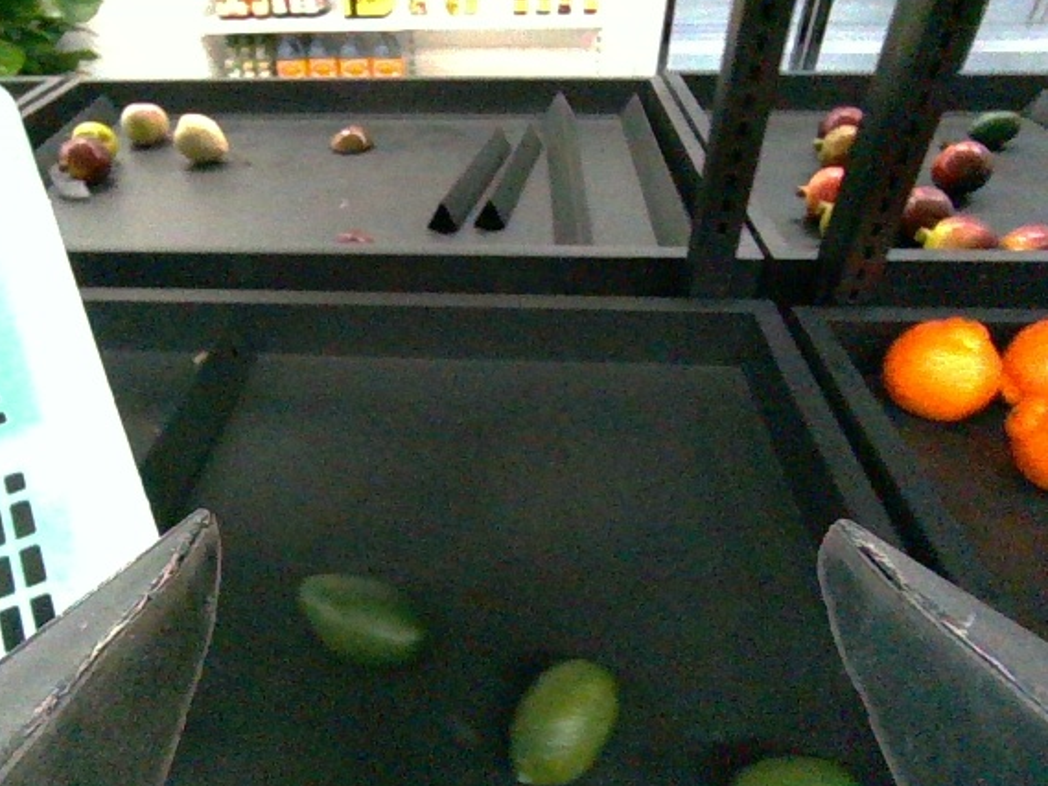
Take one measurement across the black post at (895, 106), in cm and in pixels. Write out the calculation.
Actual size ~ 6.7 cm
Endpoints: (868, 96), (939, 123)
Size in the image = sqrt((939 - 868)**2 + (123 - 96)**2) = 76 px
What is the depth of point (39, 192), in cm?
28.0
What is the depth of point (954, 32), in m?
0.622
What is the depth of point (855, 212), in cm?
73.9
